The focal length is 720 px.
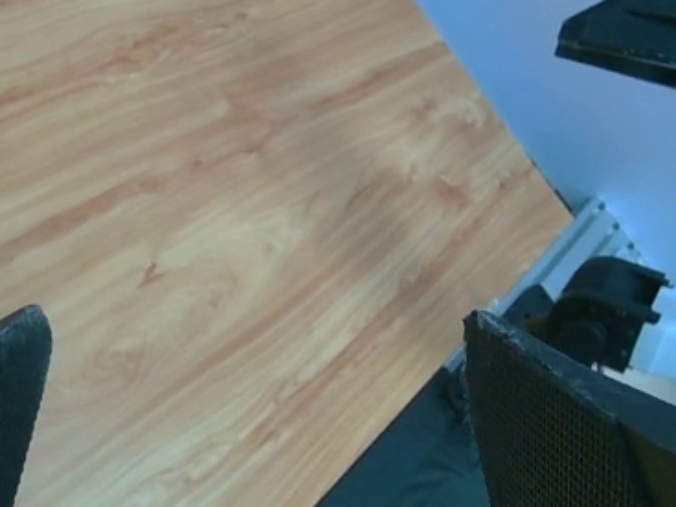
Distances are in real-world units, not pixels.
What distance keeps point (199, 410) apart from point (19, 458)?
0.374 meters

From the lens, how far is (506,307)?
73.0 centimetres

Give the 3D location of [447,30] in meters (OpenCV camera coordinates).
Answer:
(0.136, -0.282, 0.915)

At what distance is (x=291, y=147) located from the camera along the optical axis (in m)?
0.641

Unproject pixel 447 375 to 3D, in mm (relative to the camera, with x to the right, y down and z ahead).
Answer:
(94, 107, 646)

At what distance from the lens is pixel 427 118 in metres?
0.779

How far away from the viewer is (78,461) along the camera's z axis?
0.430 metres

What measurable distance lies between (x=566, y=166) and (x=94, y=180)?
617mm

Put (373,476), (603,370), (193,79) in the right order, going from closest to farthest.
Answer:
(373,476) < (193,79) < (603,370)

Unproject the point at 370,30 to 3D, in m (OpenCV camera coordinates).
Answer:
(0.034, -0.243, 0.780)

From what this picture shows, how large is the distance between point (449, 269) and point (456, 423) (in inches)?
5.92

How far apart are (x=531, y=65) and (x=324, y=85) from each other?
0.309 metres

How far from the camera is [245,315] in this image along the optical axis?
544 millimetres

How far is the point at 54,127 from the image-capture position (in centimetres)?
50.4

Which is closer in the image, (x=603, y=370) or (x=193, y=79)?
(x=193, y=79)

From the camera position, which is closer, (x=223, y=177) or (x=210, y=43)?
(x=223, y=177)

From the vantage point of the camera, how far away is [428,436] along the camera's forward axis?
0.604 metres

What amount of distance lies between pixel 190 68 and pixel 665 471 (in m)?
0.578

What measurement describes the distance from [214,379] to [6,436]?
39.4cm

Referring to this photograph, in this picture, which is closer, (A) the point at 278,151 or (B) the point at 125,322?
(B) the point at 125,322

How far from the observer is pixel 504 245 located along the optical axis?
772mm

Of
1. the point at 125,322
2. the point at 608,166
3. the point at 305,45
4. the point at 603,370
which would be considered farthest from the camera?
the point at 608,166

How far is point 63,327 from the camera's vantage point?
0.454 meters
